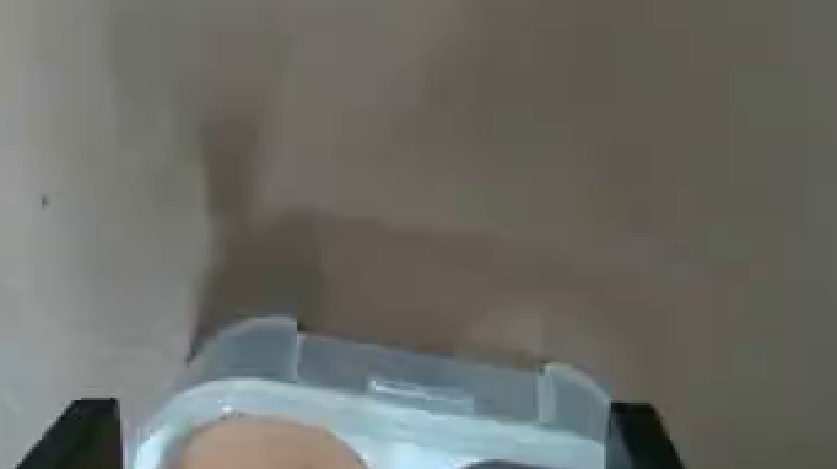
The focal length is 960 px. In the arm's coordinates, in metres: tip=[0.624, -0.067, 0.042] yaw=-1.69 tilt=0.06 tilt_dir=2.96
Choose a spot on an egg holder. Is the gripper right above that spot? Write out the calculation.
Egg holder: pixel (389, 374)
Going straight down, the gripper lands at: (375, 380)
Offset right in the image ≈ 0.002 m
Offset up in the image ≈ -0.005 m
Image right, in the arm's axes = (cos(yaw), sin(yaw)) = (cos(-1.69), sin(-1.69)) = (-0.119, -0.993)
Image up, in the arm's axes = (-sin(yaw), cos(yaw)) = (0.993, -0.119)
Move = offset right × image right + offset up × image up = 0.002 × (-0.119, -0.993) + (-0.005) × (0.993, -0.119) = (-0.005, -0.001) m
Goal = tip + move = (0.624, -0.067) + (-0.005, -0.001) = (0.619, -0.068) m
Distance to move = √((-0.005)² + (-0.001)²) = 0.005 m
Lined up (within 0.02 m)? 0.005 < 0.02, so yes
